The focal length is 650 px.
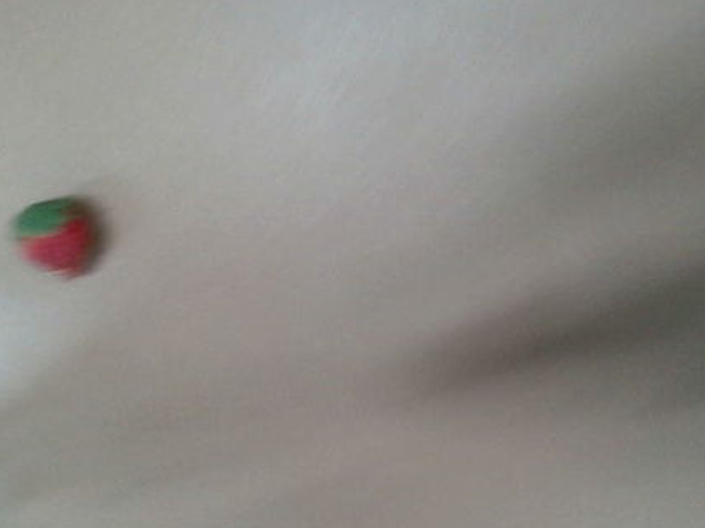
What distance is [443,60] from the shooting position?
9.13 inches

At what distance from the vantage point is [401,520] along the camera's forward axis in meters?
0.288

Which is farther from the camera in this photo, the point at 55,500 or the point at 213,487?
the point at 55,500

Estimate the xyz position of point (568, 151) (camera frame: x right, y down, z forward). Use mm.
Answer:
(75, -39, 228)

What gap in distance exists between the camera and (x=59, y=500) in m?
0.349

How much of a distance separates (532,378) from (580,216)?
0.217ft

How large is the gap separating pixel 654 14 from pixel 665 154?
0.144ft

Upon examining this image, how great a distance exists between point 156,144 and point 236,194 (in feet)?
0.132

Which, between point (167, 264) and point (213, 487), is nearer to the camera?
point (167, 264)

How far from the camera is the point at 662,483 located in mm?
249

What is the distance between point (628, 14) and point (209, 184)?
0.165 m

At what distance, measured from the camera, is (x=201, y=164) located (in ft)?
0.882

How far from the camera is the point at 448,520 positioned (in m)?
0.281

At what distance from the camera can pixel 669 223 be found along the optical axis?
22.4 cm

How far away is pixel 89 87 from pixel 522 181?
0.180 metres

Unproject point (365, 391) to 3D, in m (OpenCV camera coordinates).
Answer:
(0.005, 0.055, 0.276)

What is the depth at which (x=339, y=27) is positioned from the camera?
23.9 cm

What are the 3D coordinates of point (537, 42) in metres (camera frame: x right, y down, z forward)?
(0.061, -0.073, 0.222)

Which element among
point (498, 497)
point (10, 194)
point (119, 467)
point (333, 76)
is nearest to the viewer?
point (333, 76)

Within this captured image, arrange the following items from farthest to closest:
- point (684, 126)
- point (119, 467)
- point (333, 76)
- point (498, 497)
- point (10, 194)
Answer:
point (119, 467) → point (10, 194) → point (498, 497) → point (333, 76) → point (684, 126)

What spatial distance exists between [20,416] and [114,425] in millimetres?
59

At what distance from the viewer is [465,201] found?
0.242 m
